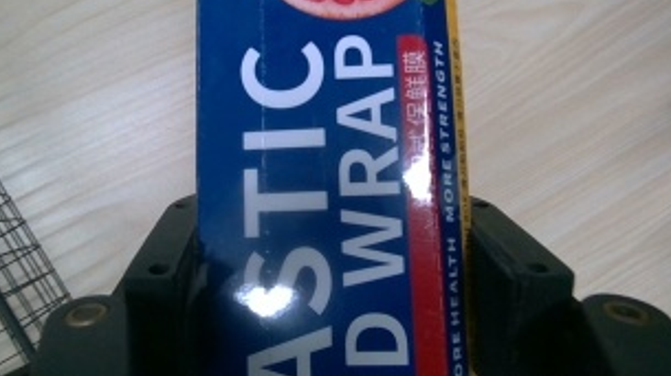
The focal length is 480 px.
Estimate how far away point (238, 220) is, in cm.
8.1
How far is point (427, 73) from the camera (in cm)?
8.1
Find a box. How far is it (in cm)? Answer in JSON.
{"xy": [335, 214], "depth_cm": 7.9}
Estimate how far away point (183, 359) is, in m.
0.074
